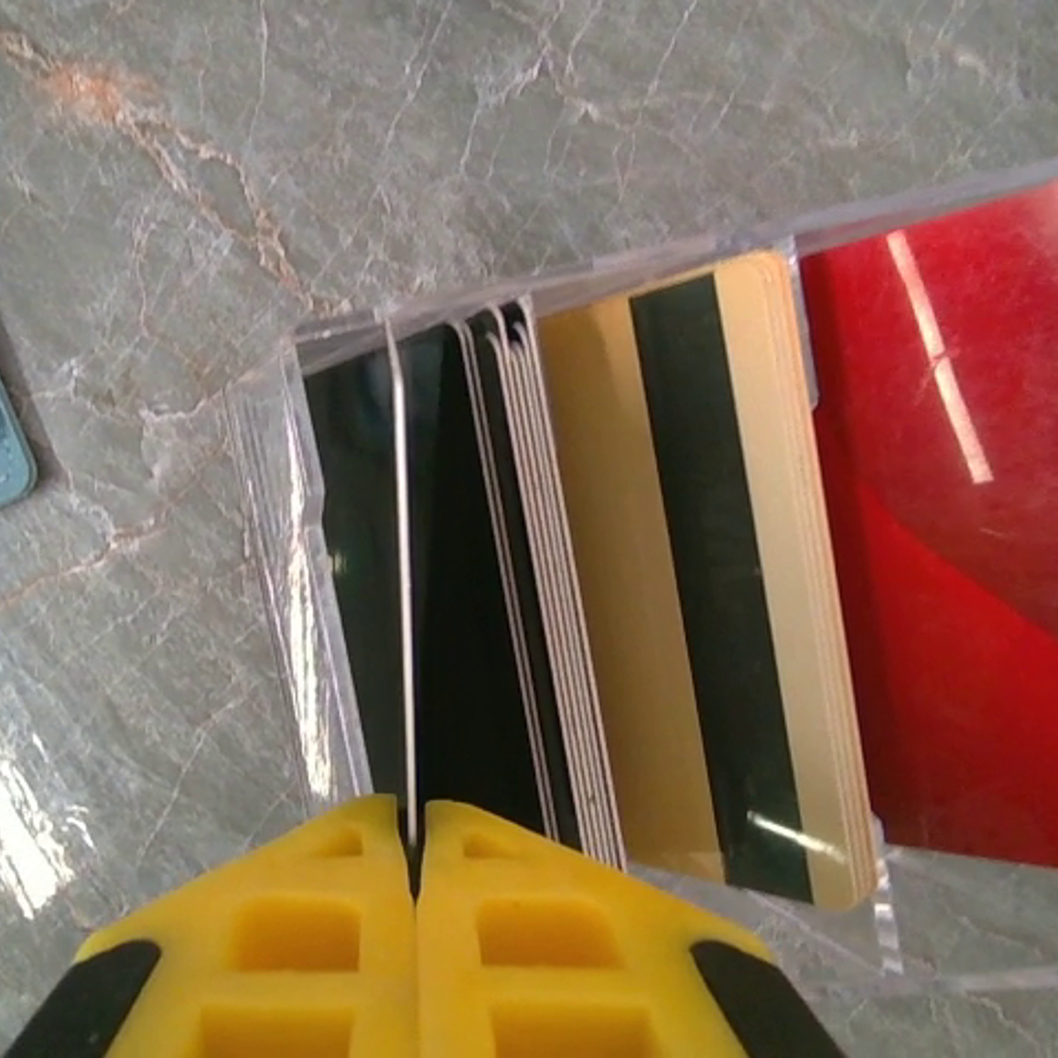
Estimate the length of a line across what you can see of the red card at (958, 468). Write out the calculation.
Physical span ~ 8.1 cm
Edge pixels: (958, 210), (958, 851)
Apparent span = 851 - 210 = 641 px
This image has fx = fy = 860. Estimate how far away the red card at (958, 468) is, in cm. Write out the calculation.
Distance from the camera = focal length * physical span / apparent span = 860 * 8.1 / 641 = 10.9 cm
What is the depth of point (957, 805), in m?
0.111
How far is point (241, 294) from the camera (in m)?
0.164
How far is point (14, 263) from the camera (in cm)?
16.3
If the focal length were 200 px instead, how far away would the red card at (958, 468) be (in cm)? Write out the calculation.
Distance from the camera = focal length * physical span / apparent span = 200 * 8.1 / 641 = 2.5 cm
